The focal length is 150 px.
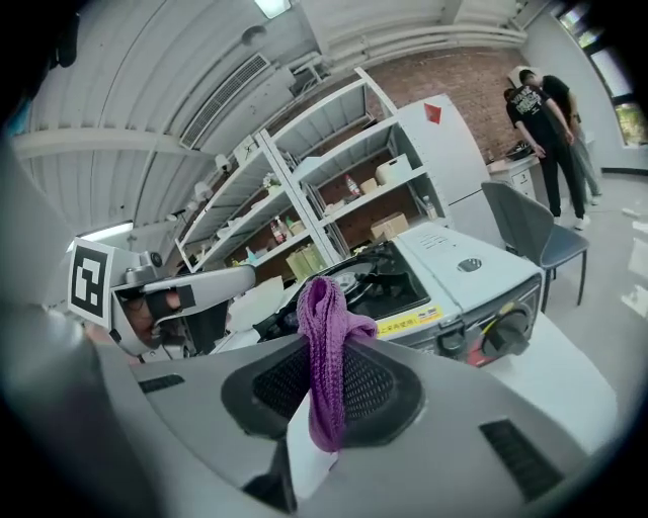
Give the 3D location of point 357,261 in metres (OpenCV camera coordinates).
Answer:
(0.060, 0.005, 0.276)

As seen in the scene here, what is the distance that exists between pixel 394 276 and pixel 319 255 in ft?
3.98

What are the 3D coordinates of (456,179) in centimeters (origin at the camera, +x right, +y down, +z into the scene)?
(101.1, -61.4, 89.1)

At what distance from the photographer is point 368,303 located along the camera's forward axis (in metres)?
0.15

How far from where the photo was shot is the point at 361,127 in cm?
138.8

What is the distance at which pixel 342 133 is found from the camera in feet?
4.76

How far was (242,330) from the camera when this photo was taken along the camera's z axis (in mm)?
468

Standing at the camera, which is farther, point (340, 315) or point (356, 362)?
point (340, 315)

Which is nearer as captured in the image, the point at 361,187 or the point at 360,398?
the point at 360,398

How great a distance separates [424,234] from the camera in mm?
230

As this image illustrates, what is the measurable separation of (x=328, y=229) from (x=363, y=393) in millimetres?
1705

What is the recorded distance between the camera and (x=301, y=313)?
0.331ft

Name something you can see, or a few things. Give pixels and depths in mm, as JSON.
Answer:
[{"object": "stove", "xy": [446, 272], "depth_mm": 120}, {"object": "cloth", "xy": [325, 344], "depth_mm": 90}]

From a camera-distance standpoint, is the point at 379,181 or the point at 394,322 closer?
the point at 394,322

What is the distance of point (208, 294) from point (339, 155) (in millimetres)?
1294

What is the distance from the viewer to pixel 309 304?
10.2 centimetres

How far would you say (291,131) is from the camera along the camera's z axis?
107.3 centimetres

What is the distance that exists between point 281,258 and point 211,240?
1383mm
